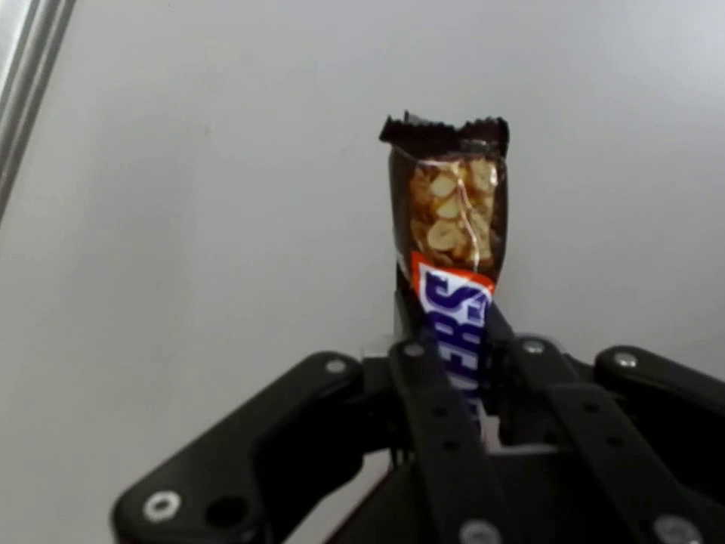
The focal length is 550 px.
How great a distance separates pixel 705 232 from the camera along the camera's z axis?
295 mm

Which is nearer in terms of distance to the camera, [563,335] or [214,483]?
[214,483]

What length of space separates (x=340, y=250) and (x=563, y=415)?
18.9 centimetres

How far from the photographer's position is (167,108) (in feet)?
0.800

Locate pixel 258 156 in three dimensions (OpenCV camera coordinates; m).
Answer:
(-0.048, -0.054, 0.256)

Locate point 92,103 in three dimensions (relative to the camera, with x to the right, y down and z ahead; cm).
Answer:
(-11.9, -7.4, 24.0)

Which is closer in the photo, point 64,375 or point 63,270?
point 63,270

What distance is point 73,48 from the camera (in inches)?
9.09

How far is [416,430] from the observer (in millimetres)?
94

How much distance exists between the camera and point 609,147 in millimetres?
272

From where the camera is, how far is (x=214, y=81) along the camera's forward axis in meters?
0.242

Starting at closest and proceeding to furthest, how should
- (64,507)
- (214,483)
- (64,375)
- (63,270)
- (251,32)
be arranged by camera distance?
(214,483) < (251,32) < (63,270) < (64,375) < (64,507)

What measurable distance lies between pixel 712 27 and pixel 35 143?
1.013 feet

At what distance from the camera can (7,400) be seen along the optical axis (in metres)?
0.291

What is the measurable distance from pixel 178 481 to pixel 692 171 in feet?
0.936

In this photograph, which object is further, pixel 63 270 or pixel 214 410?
pixel 214 410

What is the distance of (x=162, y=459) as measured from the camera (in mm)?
315

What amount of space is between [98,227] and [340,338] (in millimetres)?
133

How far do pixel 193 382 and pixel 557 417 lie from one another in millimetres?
240

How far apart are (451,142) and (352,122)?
12.1cm

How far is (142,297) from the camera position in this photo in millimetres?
276

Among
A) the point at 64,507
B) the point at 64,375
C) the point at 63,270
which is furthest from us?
the point at 64,507

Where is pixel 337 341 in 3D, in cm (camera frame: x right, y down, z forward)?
(-1.3, 3.7, 29.7)
